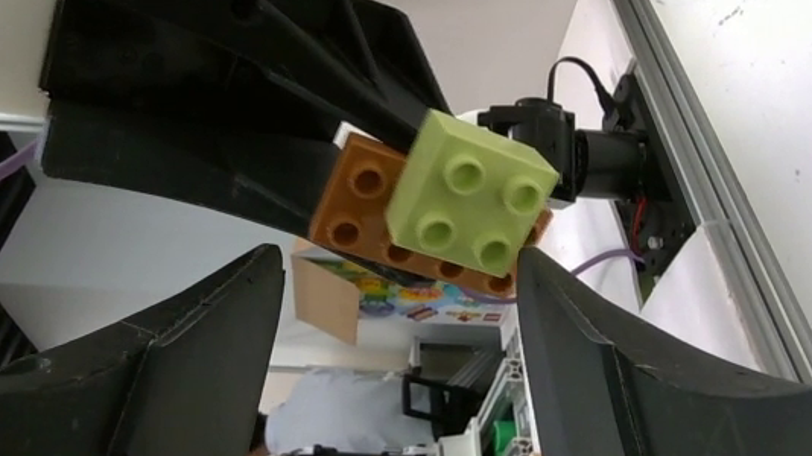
Operator: Sweeping a sheet leftward across the whole view, which ends up covered last: the orange-brown lego @ <348, 222> or the lime green lego @ <473, 187>?
Robot: The orange-brown lego.
Operator: If the camera image were flipped horizontally, on which side of the orange-brown lego @ <348, 222> would the lime green lego @ <473, 187> appear, right or left?
Robot: Left.
